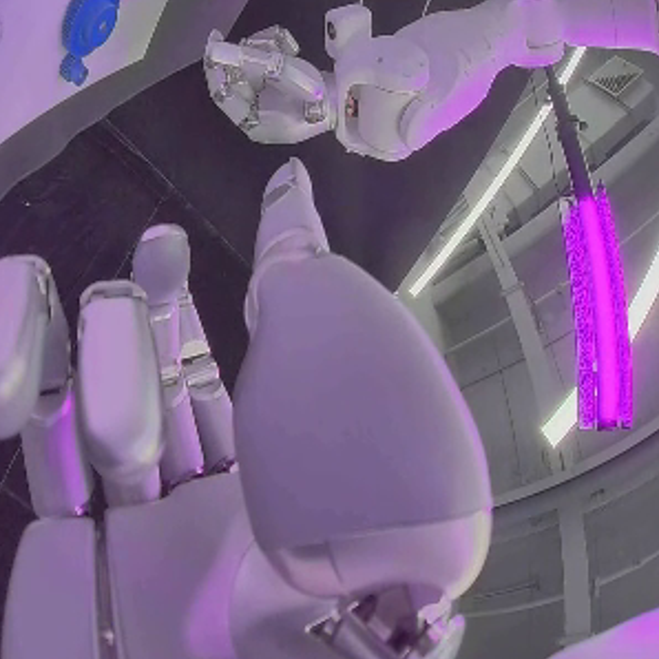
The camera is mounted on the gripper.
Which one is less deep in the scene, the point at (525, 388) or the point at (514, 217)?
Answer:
the point at (525, 388)
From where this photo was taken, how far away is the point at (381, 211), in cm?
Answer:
123cm
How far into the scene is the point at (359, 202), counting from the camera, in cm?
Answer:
117cm
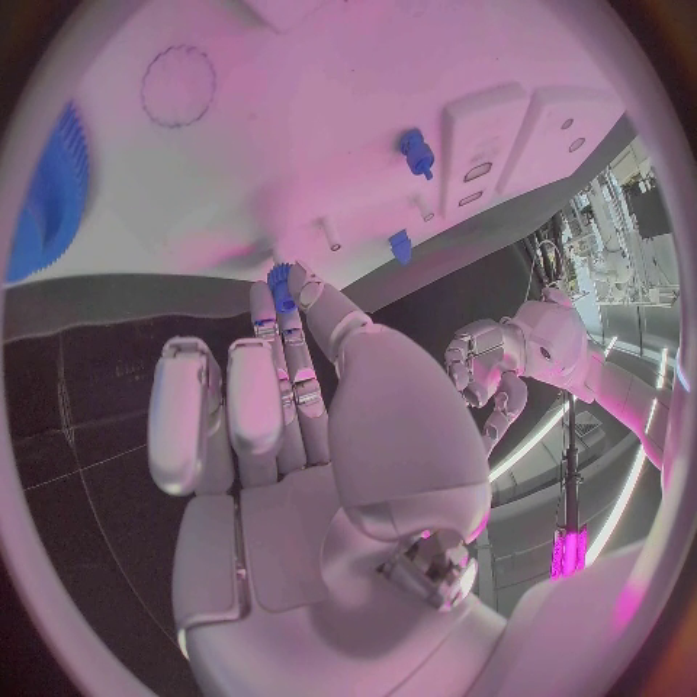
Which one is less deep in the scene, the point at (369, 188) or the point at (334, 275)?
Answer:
the point at (369, 188)
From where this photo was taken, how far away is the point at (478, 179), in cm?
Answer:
11cm
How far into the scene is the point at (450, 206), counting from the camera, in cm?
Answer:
15cm
